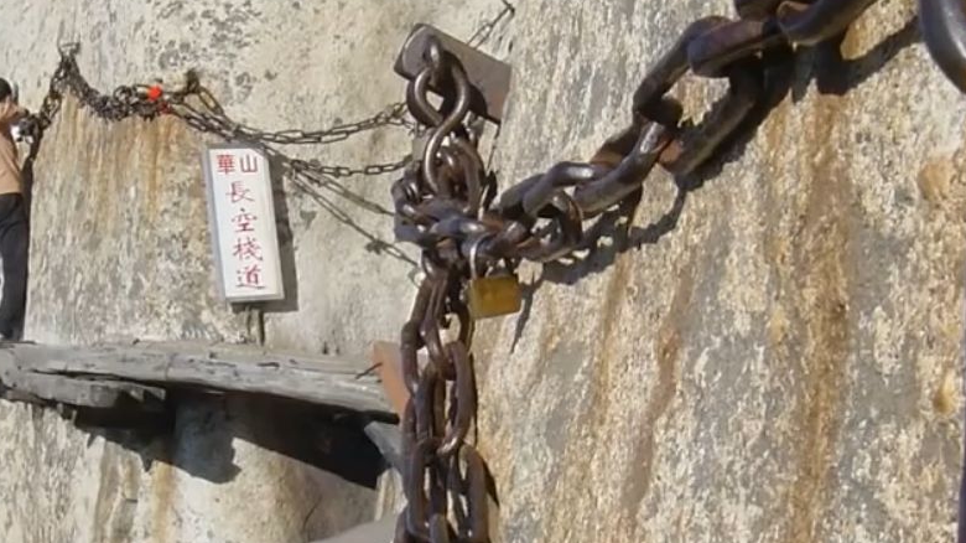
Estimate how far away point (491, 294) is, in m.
1.879
